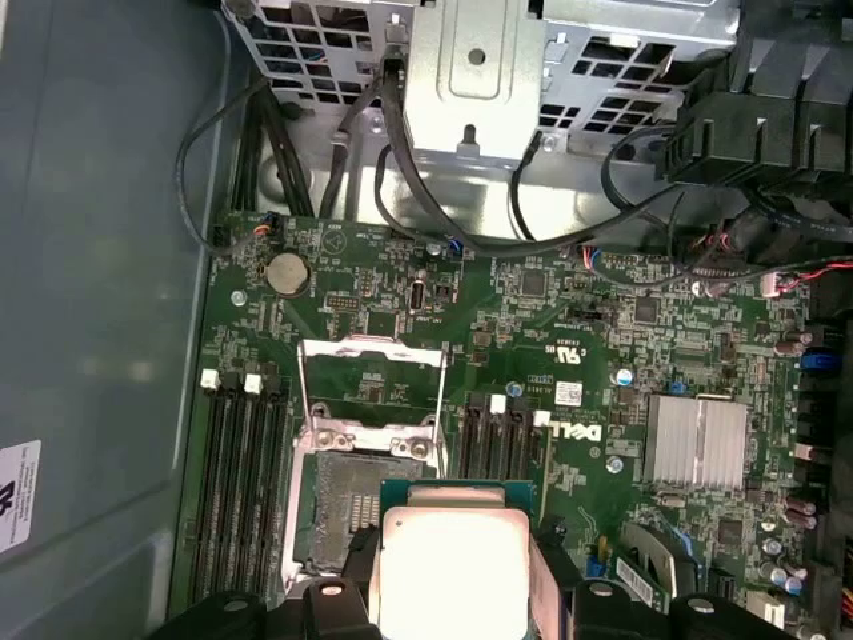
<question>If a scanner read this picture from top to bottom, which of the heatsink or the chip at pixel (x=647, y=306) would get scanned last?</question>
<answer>the heatsink</answer>
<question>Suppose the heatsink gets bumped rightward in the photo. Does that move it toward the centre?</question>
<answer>no</answer>
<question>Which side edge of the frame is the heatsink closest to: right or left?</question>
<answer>right</answer>
